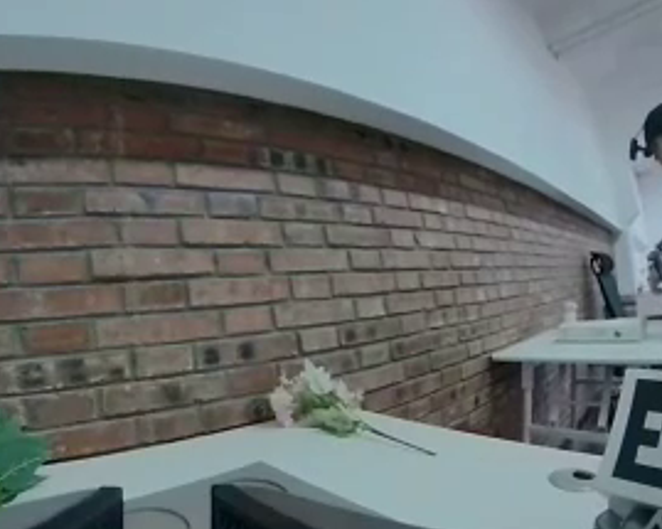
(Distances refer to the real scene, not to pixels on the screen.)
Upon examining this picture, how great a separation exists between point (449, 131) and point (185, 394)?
3.289ft

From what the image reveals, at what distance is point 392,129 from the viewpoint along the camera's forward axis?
42.03 inches

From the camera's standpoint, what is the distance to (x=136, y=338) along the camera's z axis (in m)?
0.549

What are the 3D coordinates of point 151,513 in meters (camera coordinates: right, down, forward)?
(-0.141, 0.224, 0.259)

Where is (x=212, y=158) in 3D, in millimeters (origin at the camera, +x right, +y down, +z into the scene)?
(-226, -221, 724)

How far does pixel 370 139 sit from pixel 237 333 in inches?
27.76

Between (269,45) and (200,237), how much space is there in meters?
0.397

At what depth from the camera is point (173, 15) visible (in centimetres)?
54.2

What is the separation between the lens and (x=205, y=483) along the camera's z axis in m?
0.327

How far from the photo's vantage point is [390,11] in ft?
3.393

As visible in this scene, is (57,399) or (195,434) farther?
(195,434)

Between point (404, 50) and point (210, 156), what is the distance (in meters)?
0.662

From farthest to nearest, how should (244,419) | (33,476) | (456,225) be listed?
(456,225) > (244,419) > (33,476)

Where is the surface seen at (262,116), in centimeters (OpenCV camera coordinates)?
(-14.0, -34.2, 83.9)

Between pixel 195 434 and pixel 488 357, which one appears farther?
pixel 488 357

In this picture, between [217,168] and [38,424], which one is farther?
[217,168]

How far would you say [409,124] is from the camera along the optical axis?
1043 millimetres

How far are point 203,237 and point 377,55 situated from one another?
64.7cm

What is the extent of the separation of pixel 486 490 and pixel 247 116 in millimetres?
797

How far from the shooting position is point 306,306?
32.49 inches

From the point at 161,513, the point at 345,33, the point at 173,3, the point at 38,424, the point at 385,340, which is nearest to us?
the point at 161,513

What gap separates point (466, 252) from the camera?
4.562 ft

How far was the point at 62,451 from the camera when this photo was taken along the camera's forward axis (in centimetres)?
42.5
